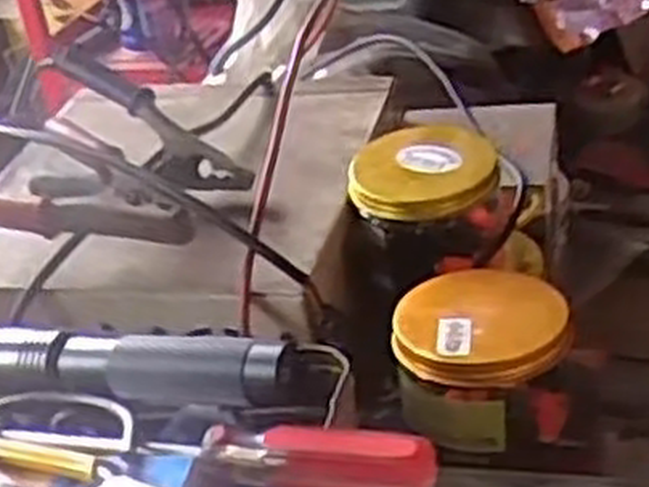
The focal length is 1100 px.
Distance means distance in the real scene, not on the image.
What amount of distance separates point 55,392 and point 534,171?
32.8 cm

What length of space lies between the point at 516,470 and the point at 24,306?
27.0 cm

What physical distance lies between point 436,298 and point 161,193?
15.0cm

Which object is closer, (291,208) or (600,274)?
(291,208)

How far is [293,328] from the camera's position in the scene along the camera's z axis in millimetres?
557

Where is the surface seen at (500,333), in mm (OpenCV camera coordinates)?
(83, 42, 516)

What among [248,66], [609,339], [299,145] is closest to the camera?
[299,145]

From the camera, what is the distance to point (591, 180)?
38.17 inches

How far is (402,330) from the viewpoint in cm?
53.0

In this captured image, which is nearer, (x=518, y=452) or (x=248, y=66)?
(x=518, y=452)

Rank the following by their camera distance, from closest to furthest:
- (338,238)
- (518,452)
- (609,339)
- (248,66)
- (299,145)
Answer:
(518,452), (338,238), (299,145), (609,339), (248,66)

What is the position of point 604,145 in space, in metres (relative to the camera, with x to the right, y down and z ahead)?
(0.260, -0.091, 1.025)

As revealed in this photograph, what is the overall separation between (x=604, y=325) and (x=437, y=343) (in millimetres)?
312

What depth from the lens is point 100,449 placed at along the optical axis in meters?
0.46

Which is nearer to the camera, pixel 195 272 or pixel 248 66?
pixel 195 272

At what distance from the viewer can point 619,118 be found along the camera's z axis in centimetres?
102.0

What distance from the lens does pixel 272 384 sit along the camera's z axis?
1.475 feet

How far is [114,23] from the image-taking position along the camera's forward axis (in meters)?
1.32

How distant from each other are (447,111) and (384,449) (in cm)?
39.9

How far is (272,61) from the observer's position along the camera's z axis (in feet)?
3.19

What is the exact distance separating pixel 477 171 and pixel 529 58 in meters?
0.43

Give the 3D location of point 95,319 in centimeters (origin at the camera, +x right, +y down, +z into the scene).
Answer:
(-12.1, 4.0, 58.2)

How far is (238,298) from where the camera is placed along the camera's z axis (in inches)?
22.00
